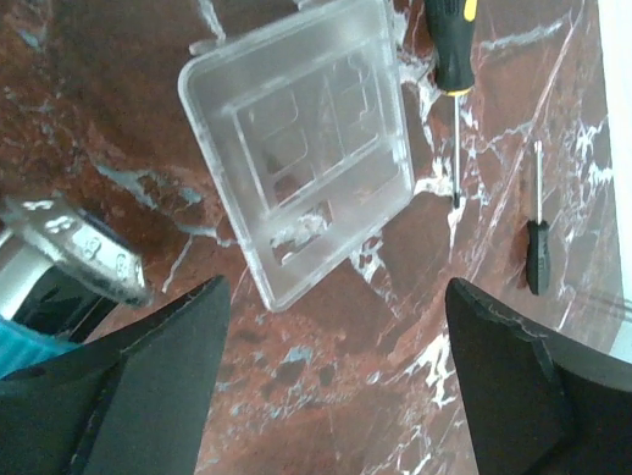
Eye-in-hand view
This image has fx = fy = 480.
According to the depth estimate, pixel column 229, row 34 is 148 mm from the camera.
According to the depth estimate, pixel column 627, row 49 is 396 mm from the camera.
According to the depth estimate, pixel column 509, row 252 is 358 mm from the camera.
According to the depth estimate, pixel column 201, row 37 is 142 mm from the camera.
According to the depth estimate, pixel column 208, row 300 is 131 mm from the camera.
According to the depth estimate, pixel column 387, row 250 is 240 mm from the camera.
